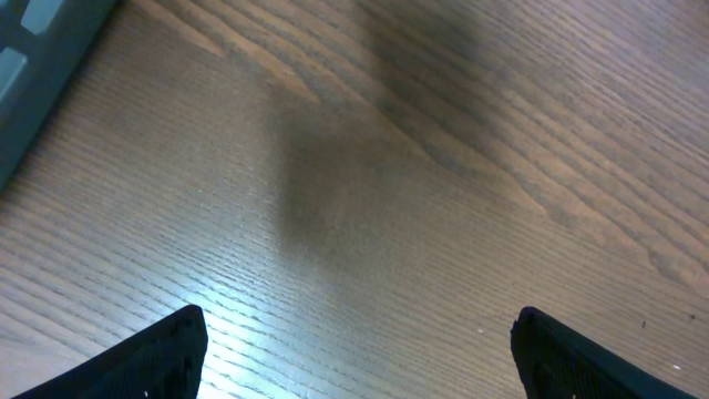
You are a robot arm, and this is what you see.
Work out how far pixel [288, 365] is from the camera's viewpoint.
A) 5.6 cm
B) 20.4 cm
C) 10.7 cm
B) 20.4 cm
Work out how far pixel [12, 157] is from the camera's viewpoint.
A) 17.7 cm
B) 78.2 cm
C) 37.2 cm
A) 17.7 cm
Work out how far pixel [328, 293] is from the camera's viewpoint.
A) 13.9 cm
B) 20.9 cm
B) 20.9 cm
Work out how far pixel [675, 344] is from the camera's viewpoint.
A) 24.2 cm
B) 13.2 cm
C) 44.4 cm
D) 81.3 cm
A) 24.2 cm
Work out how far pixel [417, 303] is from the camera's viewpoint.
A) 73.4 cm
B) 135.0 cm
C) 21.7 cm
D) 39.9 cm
C) 21.7 cm
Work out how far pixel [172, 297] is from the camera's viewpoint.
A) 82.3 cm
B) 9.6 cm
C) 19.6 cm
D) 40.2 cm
C) 19.6 cm
